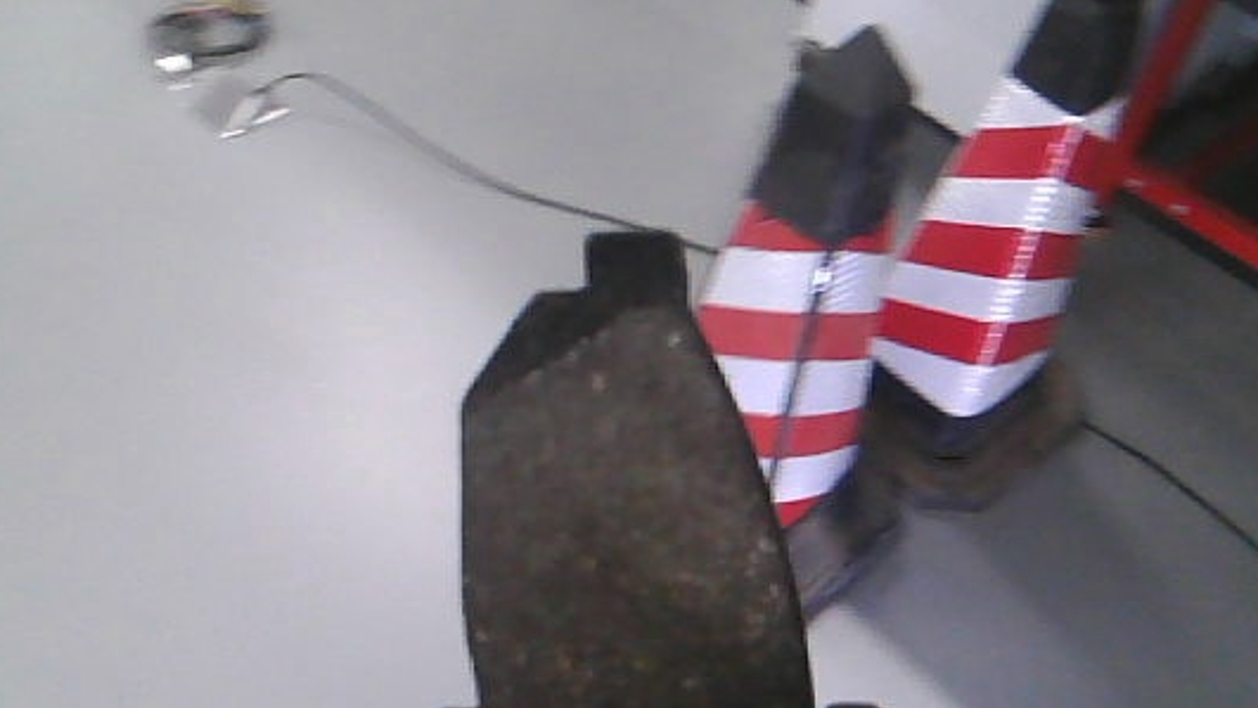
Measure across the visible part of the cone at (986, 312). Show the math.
Physical size ≈ 56.5 cm
Edge pixels: (958, 505), (1024, 51)
Apparent size = √((1024 - 958)² + (505 - 51)²) = 459 px
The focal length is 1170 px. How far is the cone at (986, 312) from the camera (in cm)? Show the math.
Distance from the camera = focal length × physical size / apparent size = 1170 × 56.5 / 459 = 144.0 cm
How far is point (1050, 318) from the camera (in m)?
1.539
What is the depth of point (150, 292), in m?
1.622
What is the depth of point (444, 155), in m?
1.879
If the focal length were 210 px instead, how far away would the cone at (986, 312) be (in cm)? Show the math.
Distance from the camera = focal length × physical size / apparent size = 210 × 56.5 / 459 = 25.8 cm
